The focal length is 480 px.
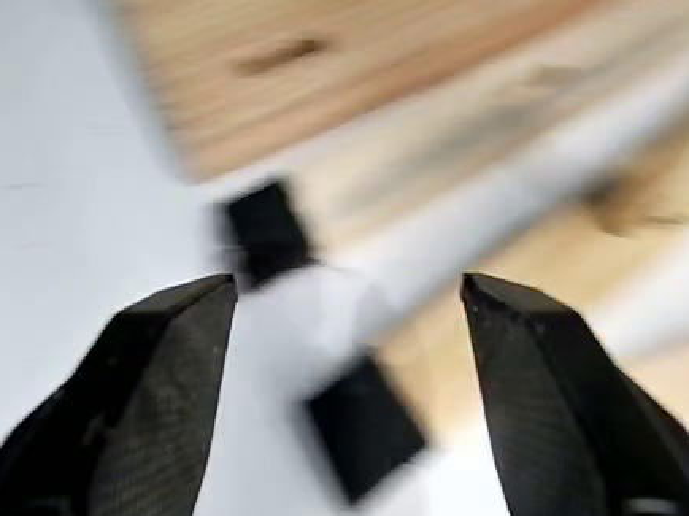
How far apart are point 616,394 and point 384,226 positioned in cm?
12.2

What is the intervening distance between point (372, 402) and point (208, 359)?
67mm

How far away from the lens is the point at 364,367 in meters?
0.148

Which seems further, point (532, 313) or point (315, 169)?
point (315, 169)

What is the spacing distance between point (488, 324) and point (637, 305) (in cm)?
9.8

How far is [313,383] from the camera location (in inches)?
5.90

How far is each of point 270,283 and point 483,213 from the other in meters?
0.082

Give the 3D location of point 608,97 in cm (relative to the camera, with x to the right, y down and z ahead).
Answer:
(11.0, -6.7, 19.5)

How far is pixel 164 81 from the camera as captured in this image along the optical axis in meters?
0.190

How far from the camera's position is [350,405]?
14.2 cm

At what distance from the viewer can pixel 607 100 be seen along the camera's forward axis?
19.4 centimetres

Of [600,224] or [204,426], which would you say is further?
[600,224]

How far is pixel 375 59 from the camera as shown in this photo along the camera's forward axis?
18.6 centimetres

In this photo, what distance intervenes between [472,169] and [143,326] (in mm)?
142

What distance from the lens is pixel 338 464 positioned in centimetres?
13.6

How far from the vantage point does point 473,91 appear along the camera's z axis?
0.186 m

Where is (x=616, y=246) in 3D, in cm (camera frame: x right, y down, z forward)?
(9.4, -0.4, 16.2)

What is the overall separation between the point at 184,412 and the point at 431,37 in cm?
16.8

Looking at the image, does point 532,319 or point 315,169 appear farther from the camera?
point 315,169

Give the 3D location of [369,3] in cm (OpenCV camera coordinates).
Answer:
(1.0, -10.3, 19.6)

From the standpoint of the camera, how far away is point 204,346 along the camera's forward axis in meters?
0.086
